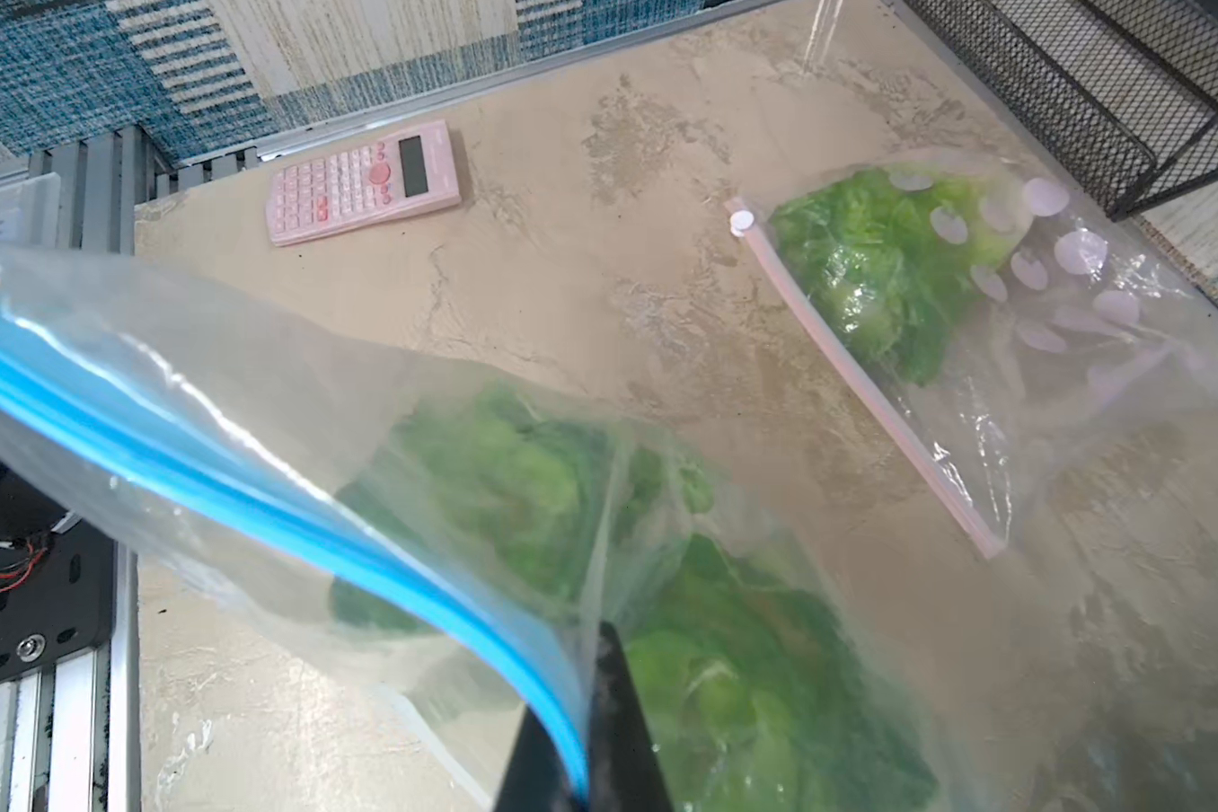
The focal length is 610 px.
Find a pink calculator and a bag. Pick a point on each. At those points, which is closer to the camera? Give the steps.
Pink calculator: at (394, 179), depth ≈ 49.2 cm
Bag: at (939, 238), depth ≈ 35.7 cm
Depths: 35.7 < 49.2
Closer to the camera: bag
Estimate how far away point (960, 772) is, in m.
0.303
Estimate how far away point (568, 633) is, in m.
0.085
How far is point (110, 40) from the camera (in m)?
0.493
